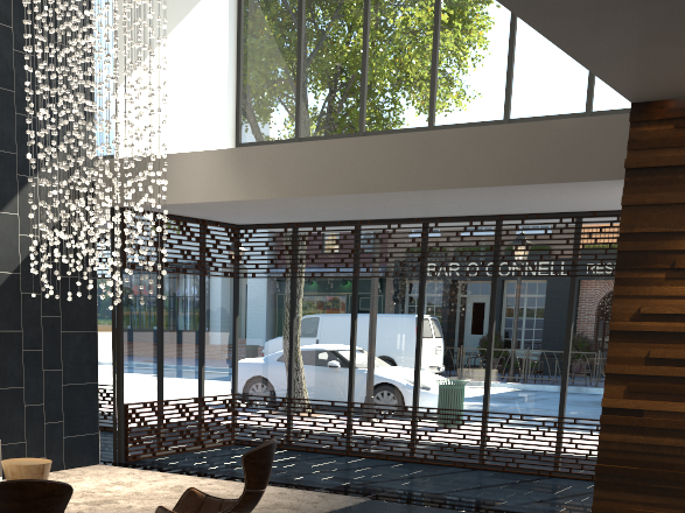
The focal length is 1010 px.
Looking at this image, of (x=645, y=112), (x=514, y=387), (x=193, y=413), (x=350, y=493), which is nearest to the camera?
(x=645, y=112)

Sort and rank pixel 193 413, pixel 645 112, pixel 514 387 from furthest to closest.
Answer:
pixel 193 413 → pixel 514 387 → pixel 645 112

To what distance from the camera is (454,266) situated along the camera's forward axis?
11.9 m

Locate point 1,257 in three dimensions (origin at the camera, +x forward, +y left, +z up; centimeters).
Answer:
(991, 329, 2)

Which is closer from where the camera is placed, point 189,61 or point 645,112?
point 645,112

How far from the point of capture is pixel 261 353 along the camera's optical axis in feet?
43.1

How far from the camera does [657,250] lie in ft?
18.8

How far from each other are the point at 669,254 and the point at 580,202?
4.78m

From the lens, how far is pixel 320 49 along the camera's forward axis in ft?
42.6

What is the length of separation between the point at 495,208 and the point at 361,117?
93.1 inches

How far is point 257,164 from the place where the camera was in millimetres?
10540

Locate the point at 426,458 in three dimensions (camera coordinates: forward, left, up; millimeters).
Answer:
(11849, -1015, -2323)

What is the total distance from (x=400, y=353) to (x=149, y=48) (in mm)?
4665

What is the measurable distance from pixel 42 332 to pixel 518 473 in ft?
17.8

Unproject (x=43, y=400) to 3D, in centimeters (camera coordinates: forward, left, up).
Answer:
(1028, 309, -142)

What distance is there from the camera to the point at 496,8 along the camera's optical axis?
12.0m

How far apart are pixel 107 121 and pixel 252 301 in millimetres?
4600

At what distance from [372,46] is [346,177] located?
10.1ft

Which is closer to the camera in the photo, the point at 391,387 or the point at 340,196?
the point at 340,196

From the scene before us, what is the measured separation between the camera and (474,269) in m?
11.9

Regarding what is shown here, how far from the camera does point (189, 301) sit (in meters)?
12.5

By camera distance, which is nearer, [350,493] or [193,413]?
[350,493]

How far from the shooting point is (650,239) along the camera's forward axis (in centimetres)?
577
